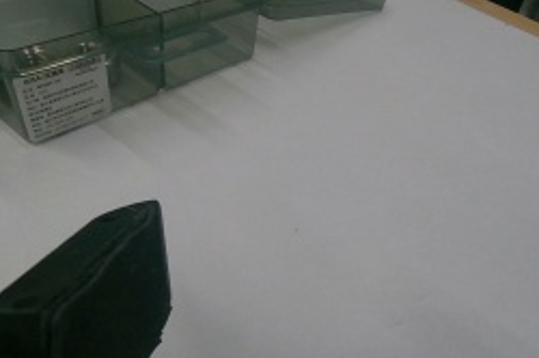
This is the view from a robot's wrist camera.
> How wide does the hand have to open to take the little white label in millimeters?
33
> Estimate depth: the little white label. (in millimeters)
178
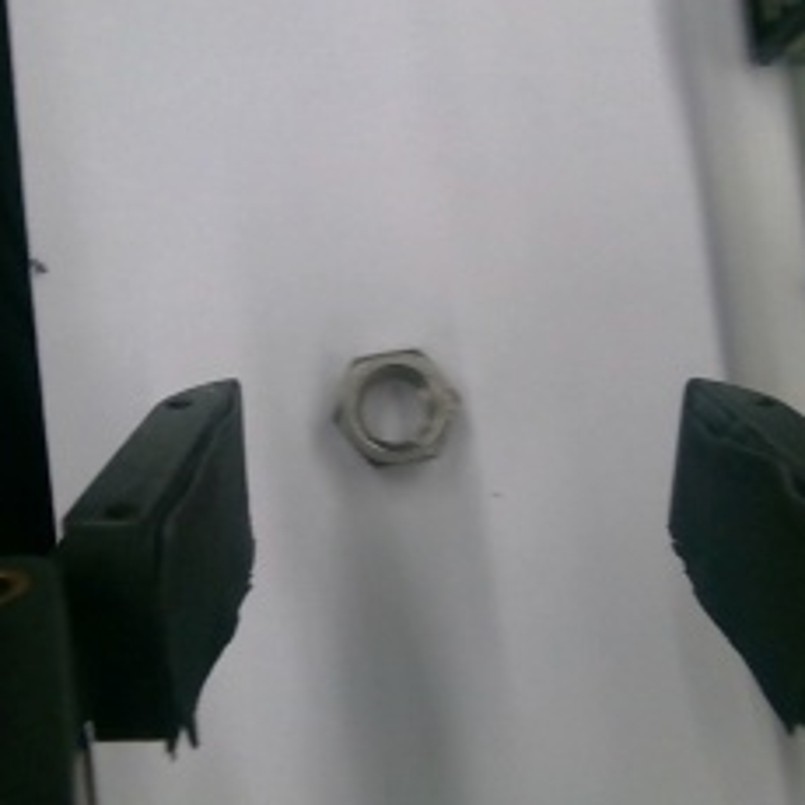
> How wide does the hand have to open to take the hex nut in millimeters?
22
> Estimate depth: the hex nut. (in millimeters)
140
